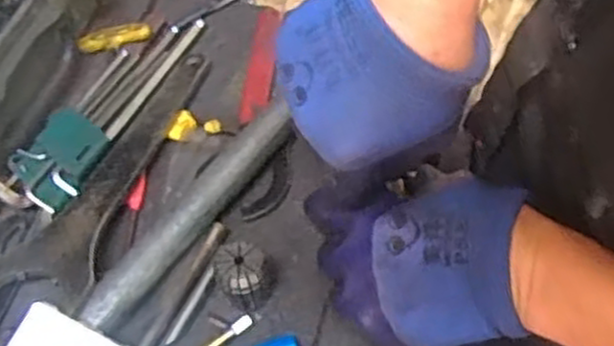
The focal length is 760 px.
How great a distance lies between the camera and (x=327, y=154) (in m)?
0.368

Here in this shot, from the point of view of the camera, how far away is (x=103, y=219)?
0.484m

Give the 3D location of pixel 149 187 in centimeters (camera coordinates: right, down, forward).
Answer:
(-10.7, 1.0, 53.1)

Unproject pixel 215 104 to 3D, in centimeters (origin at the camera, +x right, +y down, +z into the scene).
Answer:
(-6.8, -5.0, 57.3)

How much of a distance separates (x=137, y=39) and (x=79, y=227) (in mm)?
179

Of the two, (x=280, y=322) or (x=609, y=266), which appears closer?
(x=609, y=266)

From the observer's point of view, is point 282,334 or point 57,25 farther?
point 57,25

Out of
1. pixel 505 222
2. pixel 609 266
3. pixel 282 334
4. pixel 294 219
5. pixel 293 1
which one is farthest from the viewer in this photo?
pixel 293 1

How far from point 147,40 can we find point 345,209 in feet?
0.836

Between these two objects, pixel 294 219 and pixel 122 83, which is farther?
pixel 122 83

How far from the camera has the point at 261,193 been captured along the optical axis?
1.701 feet

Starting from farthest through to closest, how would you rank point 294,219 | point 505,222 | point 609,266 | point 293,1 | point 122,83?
point 293,1, point 122,83, point 294,219, point 505,222, point 609,266

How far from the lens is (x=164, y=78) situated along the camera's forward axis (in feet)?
1.894

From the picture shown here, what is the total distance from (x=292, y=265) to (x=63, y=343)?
142mm

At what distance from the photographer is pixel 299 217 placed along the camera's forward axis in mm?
503

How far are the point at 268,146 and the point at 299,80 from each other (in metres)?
0.144

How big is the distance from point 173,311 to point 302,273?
81 millimetres

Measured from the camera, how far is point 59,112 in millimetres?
545

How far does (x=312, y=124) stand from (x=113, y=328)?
0.577 feet

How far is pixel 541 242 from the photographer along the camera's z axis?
385 mm

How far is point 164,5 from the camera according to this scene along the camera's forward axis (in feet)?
2.083

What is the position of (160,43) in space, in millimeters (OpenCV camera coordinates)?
(-113, -100, 598)

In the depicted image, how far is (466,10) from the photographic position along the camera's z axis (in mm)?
344
